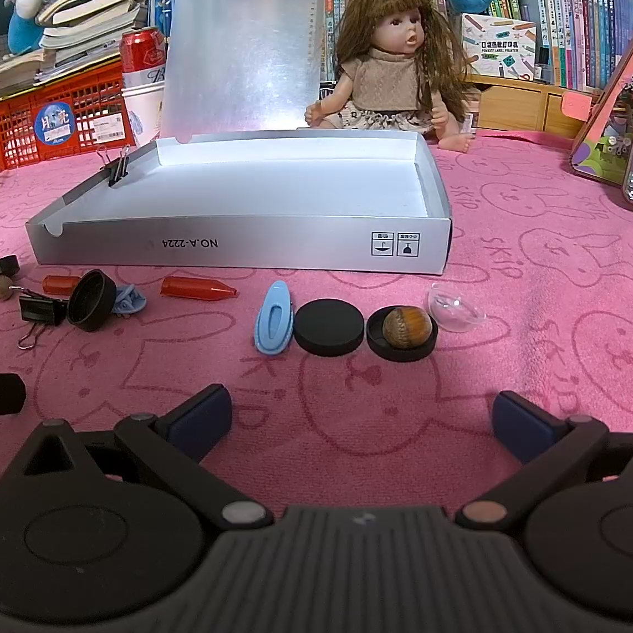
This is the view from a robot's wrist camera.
The direct distance between the black round lid located at (328, 327) and the black round cap located at (91, 300) works out to 5 in.
